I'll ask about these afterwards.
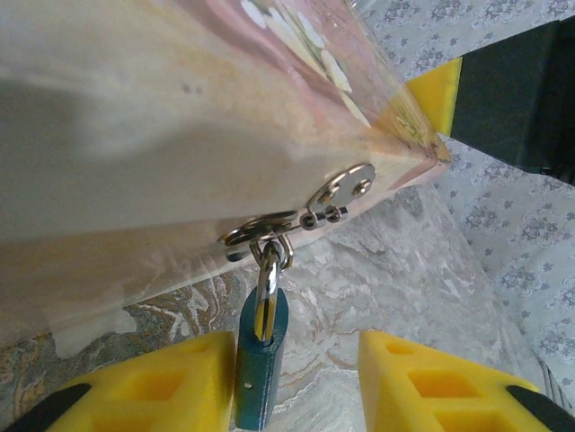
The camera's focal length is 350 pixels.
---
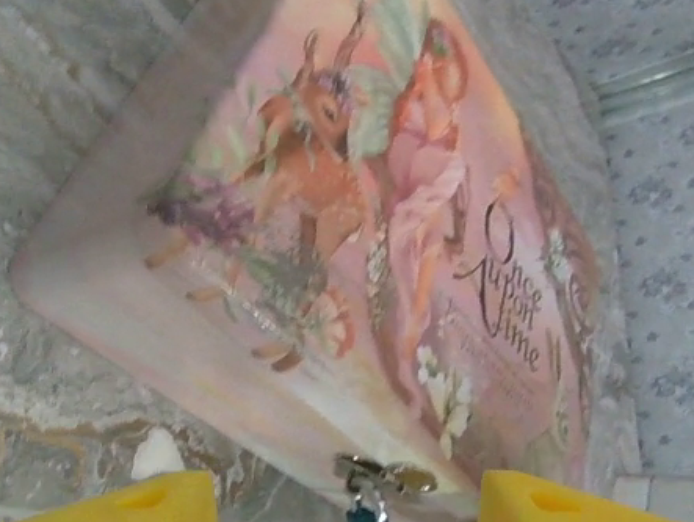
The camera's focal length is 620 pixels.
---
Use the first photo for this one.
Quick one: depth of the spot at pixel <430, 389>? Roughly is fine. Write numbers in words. Seven centimetres.
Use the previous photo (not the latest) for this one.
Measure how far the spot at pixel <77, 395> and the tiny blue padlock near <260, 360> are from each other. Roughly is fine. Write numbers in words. Four centimetres.
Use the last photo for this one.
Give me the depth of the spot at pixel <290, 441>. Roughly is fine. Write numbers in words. Twenty centimetres.
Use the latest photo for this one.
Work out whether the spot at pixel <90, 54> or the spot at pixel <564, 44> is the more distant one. The spot at pixel <564, 44>.
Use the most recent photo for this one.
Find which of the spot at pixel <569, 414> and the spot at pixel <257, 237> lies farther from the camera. The spot at pixel <569, 414>.
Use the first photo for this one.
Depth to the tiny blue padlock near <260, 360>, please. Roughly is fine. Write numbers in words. Eight centimetres.
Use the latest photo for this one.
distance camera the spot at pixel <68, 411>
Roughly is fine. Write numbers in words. Nineteen centimetres.
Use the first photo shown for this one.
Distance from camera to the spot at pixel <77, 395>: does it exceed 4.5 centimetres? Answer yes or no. Yes.
